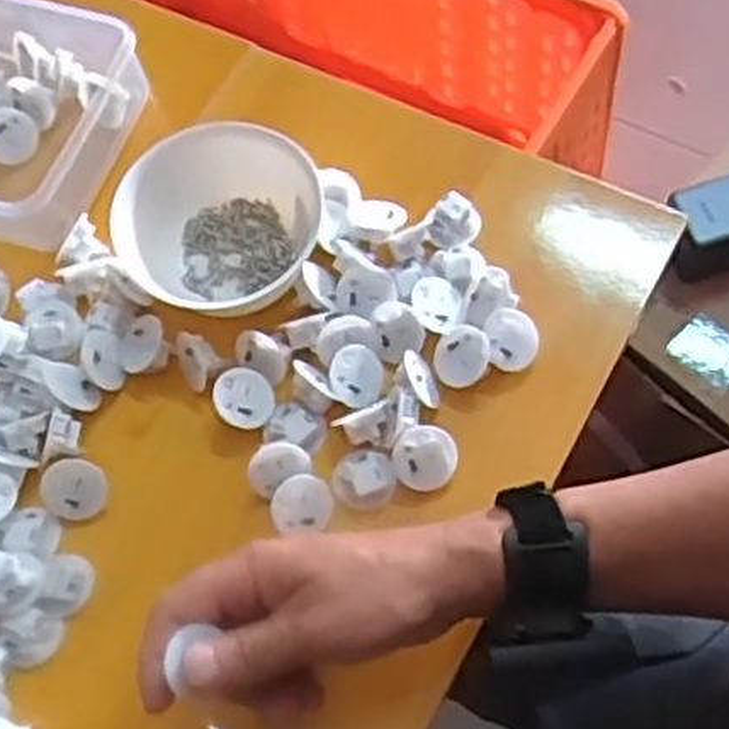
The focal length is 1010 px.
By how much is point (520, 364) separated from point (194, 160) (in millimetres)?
220

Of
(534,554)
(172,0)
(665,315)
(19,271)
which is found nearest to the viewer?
(534,554)

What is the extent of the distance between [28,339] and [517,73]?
65.3cm

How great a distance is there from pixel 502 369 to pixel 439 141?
7.00 inches

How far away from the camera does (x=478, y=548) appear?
42.5cm

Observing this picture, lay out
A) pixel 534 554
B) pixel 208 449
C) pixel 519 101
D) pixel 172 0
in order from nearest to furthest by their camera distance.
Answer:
pixel 534 554 < pixel 208 449 < pixel 519 101 < pixel 172 0

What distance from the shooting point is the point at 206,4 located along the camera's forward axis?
48.90 inches

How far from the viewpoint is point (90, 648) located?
0.512m

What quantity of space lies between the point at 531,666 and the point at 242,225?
0.312 meters

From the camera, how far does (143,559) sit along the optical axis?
1.738ft

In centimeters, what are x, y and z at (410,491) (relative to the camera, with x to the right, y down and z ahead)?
(2.4, 6.7, 51.9)

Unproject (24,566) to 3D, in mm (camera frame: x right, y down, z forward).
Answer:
(-169, 102, 510)

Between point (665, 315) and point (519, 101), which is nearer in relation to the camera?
point (665, 315)

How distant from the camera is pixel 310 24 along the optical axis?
1.173m

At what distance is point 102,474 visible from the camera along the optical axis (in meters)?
0.541

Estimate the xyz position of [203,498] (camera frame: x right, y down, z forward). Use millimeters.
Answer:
(-86, 73, 544)

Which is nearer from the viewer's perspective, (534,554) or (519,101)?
(534,554)

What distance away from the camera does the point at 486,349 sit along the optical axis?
21.21 inches

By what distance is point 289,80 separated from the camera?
677 millimetres

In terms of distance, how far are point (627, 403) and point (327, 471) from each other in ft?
1.312

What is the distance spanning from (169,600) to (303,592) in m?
0.064

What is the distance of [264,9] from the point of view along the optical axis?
1.213 meters
